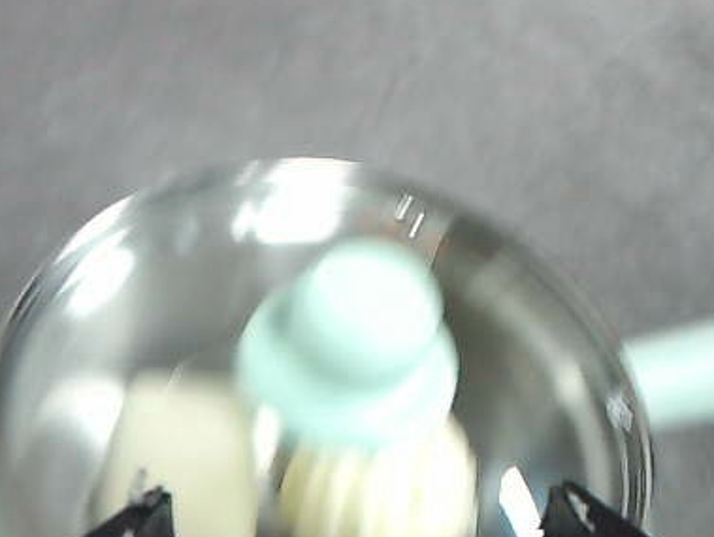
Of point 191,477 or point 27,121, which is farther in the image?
point 27,121

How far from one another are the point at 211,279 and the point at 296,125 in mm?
252

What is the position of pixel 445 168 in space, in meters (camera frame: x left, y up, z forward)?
(-0.050, 0.056, 0.483)

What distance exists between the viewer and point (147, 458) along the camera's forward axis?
8.38 inches

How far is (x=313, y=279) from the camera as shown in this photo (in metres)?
0.173

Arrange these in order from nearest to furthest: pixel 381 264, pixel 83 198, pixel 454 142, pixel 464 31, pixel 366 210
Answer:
pixel 381 264 < pixel 366 210 < pixel 83 198 < pixel 454 142 < pixel 464 31

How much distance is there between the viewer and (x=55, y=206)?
0.412 meters

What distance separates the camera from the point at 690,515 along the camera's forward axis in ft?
1.221

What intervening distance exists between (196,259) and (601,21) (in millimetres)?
462

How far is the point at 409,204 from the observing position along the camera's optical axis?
0.847 feet

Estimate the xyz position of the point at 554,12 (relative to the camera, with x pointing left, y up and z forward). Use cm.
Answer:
(-13.8, 17.8, 60.6)

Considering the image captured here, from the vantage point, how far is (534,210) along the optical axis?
0.476 metres

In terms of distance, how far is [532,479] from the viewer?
0.241 m

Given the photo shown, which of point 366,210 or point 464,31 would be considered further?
point 464,31

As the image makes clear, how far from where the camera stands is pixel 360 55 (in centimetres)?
53.4

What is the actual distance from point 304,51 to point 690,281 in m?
0.260

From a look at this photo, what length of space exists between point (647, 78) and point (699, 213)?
0.122 metres

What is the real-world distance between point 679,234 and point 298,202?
1.015 feet

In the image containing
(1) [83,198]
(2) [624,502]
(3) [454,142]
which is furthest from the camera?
(3) [454,142]

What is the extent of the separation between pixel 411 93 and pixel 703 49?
0.235 metres

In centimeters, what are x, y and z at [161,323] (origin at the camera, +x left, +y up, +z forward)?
(5.5, -1.5, 23.9)

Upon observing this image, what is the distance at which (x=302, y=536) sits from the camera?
0.217m

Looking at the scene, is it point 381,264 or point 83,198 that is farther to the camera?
point 83,198
